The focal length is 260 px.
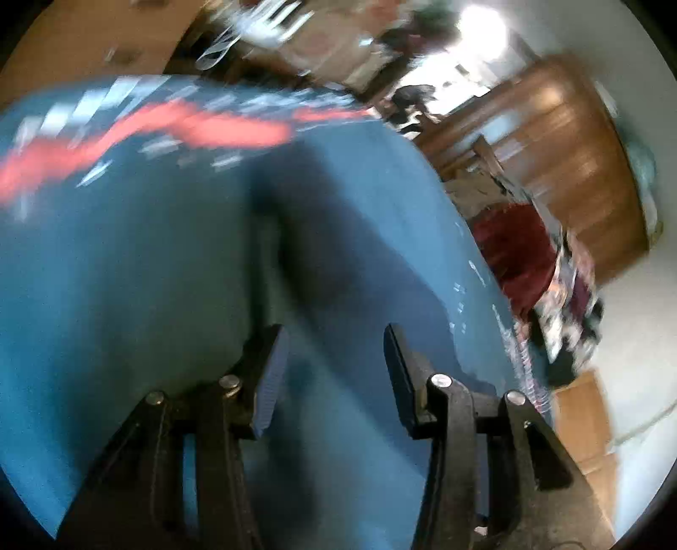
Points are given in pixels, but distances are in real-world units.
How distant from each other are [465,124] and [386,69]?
0.682m

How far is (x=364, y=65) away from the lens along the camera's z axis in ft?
3.729

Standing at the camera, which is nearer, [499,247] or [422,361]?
[422,361]

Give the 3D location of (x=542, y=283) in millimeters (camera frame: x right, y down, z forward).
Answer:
(1238, 82, 1177)

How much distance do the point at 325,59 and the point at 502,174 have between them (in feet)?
4.427

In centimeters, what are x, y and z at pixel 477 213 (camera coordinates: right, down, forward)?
(79.9, -31.3, 126.2)

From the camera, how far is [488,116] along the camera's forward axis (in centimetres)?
131.1

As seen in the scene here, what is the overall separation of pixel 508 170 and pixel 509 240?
0.631m

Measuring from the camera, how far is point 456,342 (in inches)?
13.95

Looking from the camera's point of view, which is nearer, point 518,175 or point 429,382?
point 429,382

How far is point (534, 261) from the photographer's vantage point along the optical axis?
117.2cm

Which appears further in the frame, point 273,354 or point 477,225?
point 477,225

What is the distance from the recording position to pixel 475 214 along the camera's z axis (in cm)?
126.3

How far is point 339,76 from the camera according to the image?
1.043m

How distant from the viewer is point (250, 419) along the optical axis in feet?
0.209

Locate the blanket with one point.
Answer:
[126, 275]

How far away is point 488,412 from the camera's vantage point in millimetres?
65

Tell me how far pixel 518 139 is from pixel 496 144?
183 millimetres
